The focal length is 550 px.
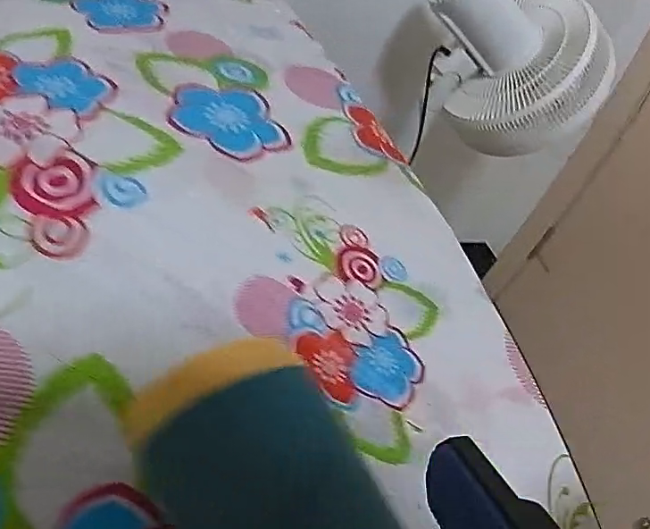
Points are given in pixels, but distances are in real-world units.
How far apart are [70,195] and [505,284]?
1340mm

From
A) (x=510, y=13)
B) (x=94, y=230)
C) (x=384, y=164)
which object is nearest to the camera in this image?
(x=94, y=230)

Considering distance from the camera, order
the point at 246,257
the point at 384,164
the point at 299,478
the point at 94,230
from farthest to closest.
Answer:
the point at 384,164, the point at 246,257, the point at 94,230, the point at 299,478

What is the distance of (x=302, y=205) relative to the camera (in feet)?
1.021

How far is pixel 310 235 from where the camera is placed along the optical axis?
0.974 ft

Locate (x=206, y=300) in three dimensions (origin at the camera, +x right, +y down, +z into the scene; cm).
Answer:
(-5.3, 1.6, 24.4)

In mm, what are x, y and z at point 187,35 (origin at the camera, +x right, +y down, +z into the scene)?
(-104, -188, 410)

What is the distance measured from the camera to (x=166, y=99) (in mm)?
338

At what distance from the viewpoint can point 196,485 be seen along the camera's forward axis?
0.142 m

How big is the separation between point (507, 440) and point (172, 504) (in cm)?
17.6

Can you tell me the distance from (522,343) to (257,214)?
49.47 inches

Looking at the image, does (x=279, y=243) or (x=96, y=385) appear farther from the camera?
(x=279, y=243)

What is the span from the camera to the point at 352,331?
0.263 metres

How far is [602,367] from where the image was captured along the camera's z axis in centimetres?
114.8

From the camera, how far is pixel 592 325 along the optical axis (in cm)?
118.1

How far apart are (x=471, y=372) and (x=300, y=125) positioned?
0.199 m

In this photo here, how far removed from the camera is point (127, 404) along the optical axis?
0.197 metres

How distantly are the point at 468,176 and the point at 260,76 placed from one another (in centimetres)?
90.2

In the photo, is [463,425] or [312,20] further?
[312,20]

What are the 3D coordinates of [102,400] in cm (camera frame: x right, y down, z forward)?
(-8.4, 5.3, 19.4)

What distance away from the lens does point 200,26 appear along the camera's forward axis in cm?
42.6

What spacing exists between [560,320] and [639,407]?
0.306 metres

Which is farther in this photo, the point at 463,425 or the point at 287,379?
the point at 463,425
